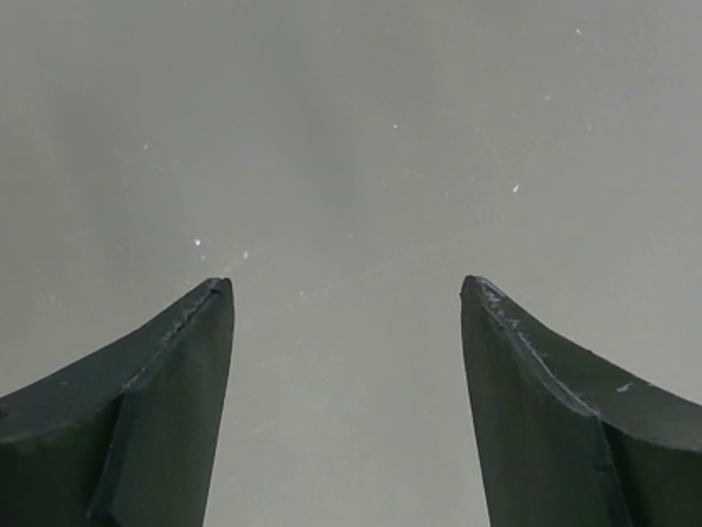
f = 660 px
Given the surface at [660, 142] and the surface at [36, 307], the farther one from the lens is the surface at [660, 142].
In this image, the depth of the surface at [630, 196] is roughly 32.6 cm.
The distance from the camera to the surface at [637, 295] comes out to 33.8 cm.
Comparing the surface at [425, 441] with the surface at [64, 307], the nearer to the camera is the surface at [64, 307].
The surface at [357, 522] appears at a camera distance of 32.4 cm.
